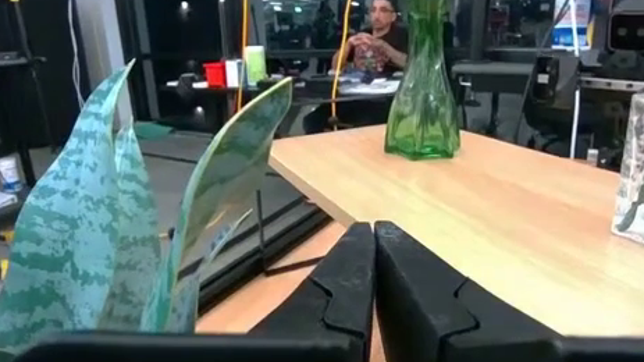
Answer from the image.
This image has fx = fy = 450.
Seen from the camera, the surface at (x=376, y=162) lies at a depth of 0.366 metres.
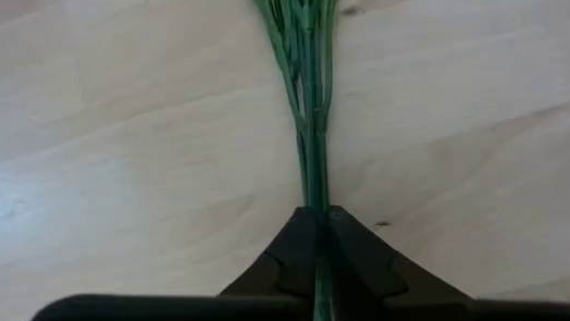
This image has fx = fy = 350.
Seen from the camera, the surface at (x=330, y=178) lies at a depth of 0.106 metres.
